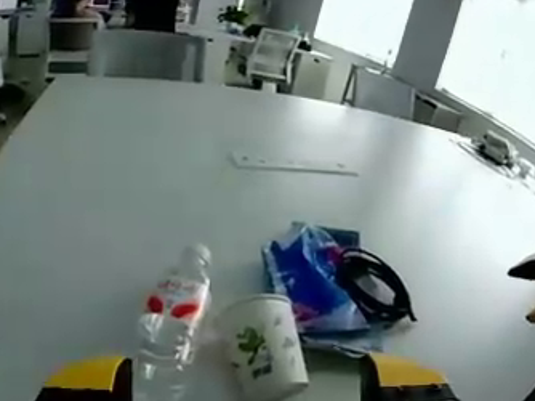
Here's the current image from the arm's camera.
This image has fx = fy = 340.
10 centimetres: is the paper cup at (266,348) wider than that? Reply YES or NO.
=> NO
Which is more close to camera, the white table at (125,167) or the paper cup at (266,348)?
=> the paper cup
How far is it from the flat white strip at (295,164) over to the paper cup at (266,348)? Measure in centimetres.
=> 48.6 centimetres
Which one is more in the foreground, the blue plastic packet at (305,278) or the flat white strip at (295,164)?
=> the blue plastic packet
